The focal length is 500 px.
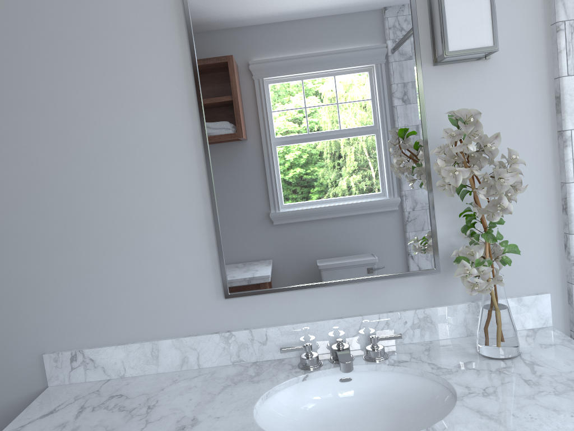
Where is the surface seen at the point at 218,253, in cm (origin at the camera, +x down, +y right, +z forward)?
(12, -22, 157)

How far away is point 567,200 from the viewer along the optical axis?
61.1 inches

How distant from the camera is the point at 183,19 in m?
1.52

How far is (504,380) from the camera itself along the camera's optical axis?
130 cm

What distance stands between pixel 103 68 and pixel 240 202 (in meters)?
0.59

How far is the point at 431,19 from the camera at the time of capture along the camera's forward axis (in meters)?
1.52

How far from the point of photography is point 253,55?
151cm

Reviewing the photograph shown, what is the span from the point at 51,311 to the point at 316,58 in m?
1.17

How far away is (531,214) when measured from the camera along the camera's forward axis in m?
1.59

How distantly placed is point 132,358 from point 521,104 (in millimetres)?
1482

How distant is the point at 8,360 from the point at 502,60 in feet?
6.08

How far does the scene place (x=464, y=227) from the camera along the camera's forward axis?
4.73 ft

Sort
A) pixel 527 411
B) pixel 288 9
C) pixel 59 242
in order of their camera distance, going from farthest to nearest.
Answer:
pixel 59 242, pixel 288 9, pixel 527 411

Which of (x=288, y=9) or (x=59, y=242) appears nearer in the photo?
(x=288, y=9)

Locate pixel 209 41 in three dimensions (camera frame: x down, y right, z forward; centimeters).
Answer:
(-53, -23, 151)

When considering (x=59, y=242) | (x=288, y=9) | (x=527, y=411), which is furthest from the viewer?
(x=59, y=242)

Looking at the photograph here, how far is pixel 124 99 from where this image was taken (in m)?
1.55

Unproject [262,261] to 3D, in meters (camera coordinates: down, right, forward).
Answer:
(0.15, -0.08, 1.58)

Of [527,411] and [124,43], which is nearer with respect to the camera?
[527,411]

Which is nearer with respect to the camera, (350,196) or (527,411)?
(527,411)

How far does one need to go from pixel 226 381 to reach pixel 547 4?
1509 mm

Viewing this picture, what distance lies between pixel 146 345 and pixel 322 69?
1037 mm

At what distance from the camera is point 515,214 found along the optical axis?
1.59 metres
